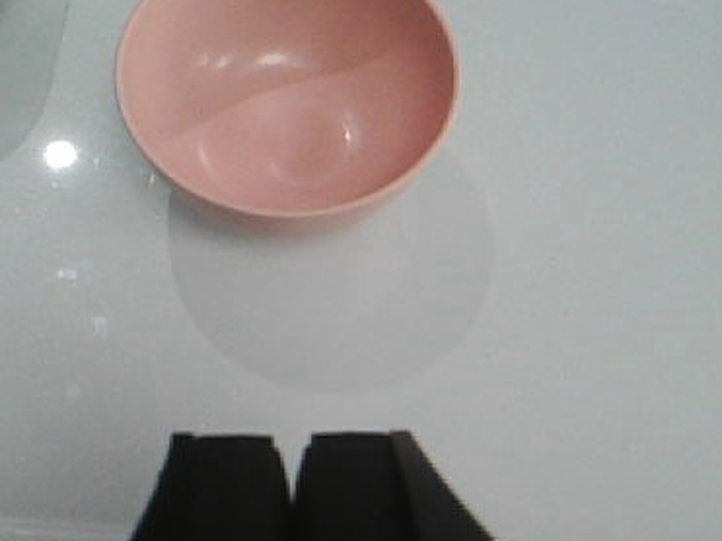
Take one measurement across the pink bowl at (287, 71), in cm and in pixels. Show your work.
Physical size ≈ 13.4 cm
Edges: (117, 80), (456, 80)
Apparent size = 456 − 117 = 339 px
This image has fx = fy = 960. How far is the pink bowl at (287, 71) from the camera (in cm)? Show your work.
Depth = focal length × physical size ÷ apparent size = 960 × 13.4 ÷ 339 = 37.9 cm
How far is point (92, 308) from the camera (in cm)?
39.2
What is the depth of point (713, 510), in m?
0.36
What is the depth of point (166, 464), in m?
0.10
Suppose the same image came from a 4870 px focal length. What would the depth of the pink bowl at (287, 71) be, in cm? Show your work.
Depth = focal length × physical size ÷ apparent size = 4870 × 13.4 ÷ 339 = 192.5 cm
